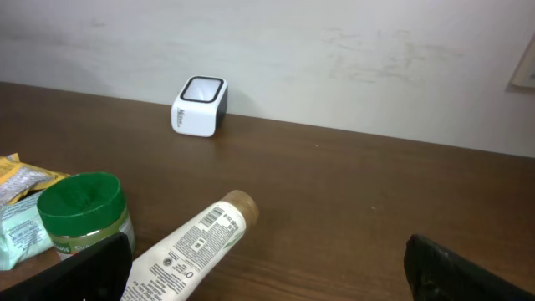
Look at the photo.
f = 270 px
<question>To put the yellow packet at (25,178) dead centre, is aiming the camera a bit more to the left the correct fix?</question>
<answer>Yes.</answer>
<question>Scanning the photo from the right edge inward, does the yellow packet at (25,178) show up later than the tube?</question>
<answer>Yes.</answer>
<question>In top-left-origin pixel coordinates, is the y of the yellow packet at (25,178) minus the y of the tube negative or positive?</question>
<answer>Negative.</answer>
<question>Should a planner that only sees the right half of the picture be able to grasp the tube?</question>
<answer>No.</answer>
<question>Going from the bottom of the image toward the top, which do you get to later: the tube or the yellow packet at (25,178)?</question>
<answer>The yellow packet.</answer>
